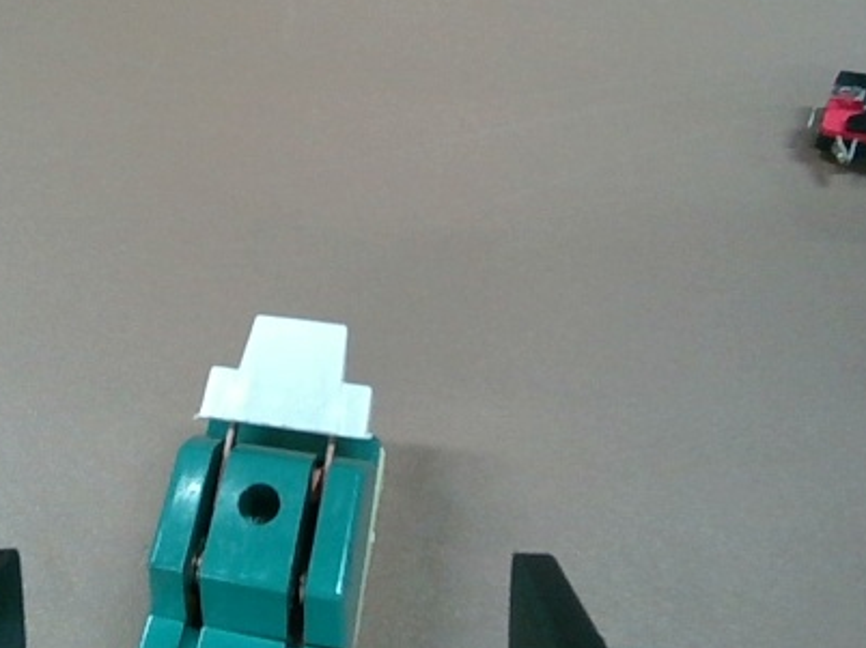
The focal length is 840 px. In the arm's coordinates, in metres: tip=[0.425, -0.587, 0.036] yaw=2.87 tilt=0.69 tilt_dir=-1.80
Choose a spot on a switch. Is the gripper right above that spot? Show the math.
Switch: at (259, 588)
Going straight down, the gripper lands at: (266, 600)
Offset right in the image ≈ -0.001 m
Offset up in the image ≈ 0.002 m
Image right, in the arm's axes = (cos(yaw), sin(yaw)) = (cos(2.87), sin(2.87)) = (-0.963, 0.268)
Image up, in the arm's axes = (-sin(yaw), cos(yaw)) = (-0.268, -0.963)
Move = offset right × image right + offset up × image up = -0.001 × (-0.963, 0.268) + 0.002 × (-0.268, -0.963) = (0.000, -0.002) m
Target = tip + move = (0.425, -0.587) + (0.000, -0.002) = (0.425, -0.589) m
Length of the move = √(0.000² + (-0.002)²) = 0.002 m
Lined up (within 0.02 m)? 0.002 < 0.02, so yes
